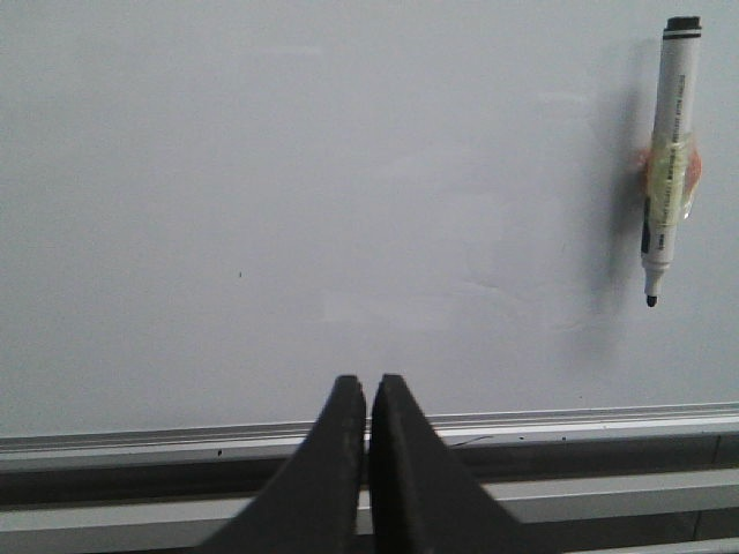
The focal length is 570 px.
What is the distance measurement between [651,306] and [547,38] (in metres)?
0.145

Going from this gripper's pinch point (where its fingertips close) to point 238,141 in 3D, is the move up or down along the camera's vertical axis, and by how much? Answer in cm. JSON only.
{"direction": "up", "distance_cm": 8.4}

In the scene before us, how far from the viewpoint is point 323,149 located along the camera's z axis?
0.868ft

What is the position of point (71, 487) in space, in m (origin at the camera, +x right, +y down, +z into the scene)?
(-0.163, 0.127, 0.312)

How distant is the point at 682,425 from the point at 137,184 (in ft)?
1.060

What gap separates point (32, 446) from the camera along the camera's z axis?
296 mm

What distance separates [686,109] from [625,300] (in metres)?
0.103

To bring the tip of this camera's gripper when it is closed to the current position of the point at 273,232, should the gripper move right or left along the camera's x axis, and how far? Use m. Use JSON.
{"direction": "left", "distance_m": 0.047}

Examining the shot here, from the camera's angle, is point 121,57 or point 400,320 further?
point 400,320

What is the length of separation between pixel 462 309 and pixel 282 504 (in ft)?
0.775

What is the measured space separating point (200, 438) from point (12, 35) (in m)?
0.208

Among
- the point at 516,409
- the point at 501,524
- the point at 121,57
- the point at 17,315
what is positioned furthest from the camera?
the point at 516,409

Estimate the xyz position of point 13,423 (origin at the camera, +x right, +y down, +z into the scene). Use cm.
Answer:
(-18.0, 8.5, 29.0)

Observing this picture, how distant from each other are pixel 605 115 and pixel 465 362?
0.470 ft

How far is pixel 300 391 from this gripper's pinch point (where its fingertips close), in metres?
0.194

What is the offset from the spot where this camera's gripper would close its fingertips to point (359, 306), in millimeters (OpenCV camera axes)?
(-5, -6, 174)

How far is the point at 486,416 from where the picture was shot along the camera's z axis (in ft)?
1.052

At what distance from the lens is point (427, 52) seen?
0.257 metres

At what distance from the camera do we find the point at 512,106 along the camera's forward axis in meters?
0.269

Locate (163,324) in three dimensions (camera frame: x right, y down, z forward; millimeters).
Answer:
(-102, 35, 282)

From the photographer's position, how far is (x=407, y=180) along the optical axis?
0.897ft

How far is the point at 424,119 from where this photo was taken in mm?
265

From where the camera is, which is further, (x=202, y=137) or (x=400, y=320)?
(x=400, y=320)

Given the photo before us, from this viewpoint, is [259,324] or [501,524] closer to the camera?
[501,524]

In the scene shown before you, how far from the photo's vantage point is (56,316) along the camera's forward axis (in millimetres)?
275

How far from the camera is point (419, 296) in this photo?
29.2 centimetres

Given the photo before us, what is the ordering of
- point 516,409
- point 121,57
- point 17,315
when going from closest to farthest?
point 121,57
point 17,315
point 516,409
